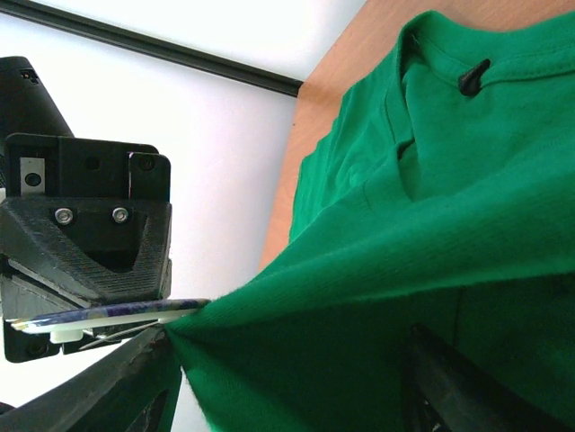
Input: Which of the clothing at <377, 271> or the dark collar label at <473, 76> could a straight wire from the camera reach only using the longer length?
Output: the dark collar label
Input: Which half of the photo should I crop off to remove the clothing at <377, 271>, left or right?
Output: right
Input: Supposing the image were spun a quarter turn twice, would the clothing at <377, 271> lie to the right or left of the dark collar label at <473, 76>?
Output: right
